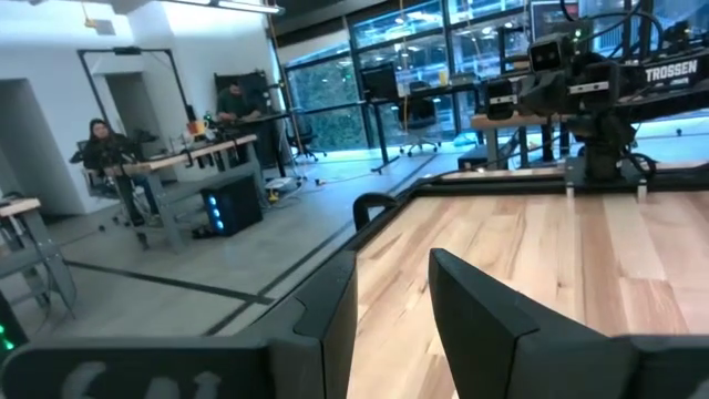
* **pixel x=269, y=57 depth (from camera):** 5.2 metres
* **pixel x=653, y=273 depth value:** 0.4 metres
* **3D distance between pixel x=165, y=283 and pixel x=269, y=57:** 3.8 metres
